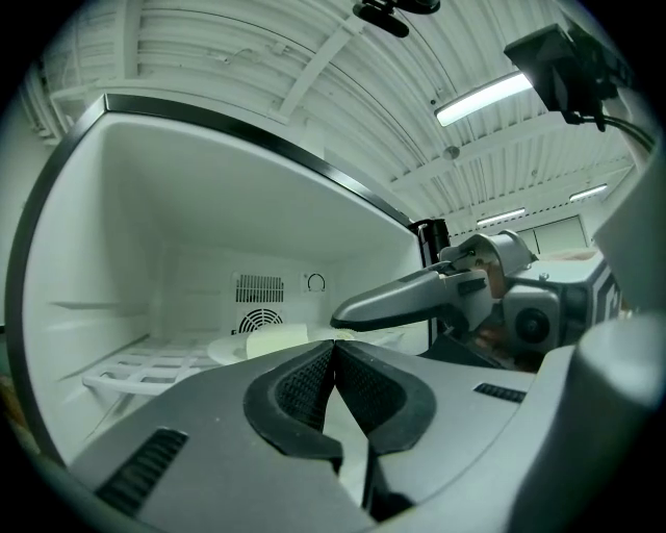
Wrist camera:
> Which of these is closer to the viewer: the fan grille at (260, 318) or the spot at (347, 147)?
the fan grille at (260, 318)
